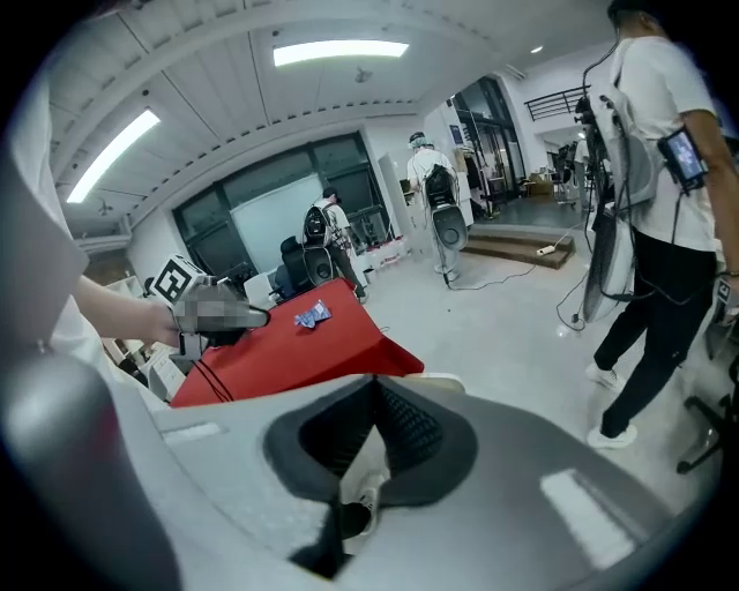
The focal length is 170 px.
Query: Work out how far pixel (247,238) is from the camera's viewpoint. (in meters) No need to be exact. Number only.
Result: 2.54
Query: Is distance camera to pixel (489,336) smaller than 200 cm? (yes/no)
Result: Yes.
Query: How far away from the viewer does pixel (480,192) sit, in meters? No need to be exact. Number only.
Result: 3.17
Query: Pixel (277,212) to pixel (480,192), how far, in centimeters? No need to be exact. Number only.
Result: 406
